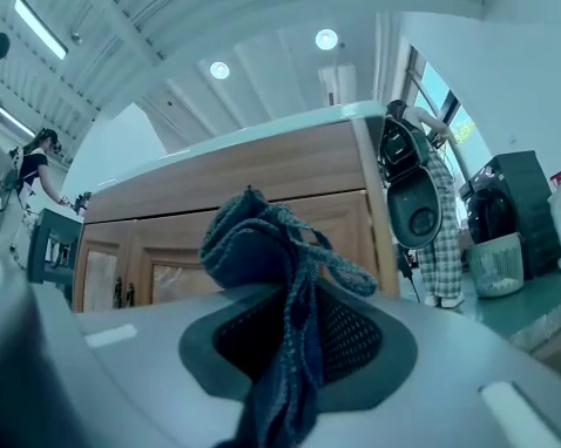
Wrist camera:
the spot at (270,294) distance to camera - 9.0 centimetres
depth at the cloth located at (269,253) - 10.3 centimetres
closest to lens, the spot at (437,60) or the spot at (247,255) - the spot at (247,255)
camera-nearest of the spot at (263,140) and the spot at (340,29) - the spot at (263,140)
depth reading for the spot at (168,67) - 148.4 centimetres
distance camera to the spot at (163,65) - 146.6 centimetres
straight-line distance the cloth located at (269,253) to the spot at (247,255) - 1.4 centimetres
